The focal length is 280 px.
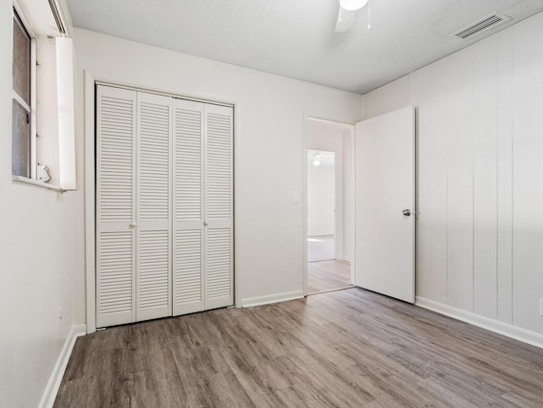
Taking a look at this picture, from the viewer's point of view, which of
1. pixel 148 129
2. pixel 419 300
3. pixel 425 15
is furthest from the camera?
pixel 419 300

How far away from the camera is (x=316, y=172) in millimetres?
9362

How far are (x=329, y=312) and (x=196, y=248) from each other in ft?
4.81

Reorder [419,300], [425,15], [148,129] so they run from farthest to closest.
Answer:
[419,300]
[148,129]
[425,15]

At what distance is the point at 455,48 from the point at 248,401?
3294 mm

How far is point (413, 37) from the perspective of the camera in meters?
2.42

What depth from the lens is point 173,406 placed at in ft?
4.86

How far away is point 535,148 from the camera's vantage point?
2170mm

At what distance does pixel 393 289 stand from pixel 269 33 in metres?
2.90

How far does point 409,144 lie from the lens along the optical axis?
9.88 feet

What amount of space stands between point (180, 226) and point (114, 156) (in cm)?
84

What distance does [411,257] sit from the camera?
2.99 metres

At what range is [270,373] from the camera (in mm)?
1788

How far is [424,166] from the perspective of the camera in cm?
299

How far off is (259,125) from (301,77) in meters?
0.78

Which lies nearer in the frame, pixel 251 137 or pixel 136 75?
pixel 136 75

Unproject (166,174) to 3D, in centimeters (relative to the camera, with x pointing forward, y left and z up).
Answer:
(260, 98, 28)

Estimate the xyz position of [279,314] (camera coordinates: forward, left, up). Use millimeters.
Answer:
(2726, -72, -1079)

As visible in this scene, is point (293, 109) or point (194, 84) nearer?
point (194, 84)

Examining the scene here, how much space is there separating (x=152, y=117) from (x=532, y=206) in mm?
3231

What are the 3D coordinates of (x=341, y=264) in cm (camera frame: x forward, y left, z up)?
(499, -123, -107)

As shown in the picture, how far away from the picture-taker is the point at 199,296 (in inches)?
108
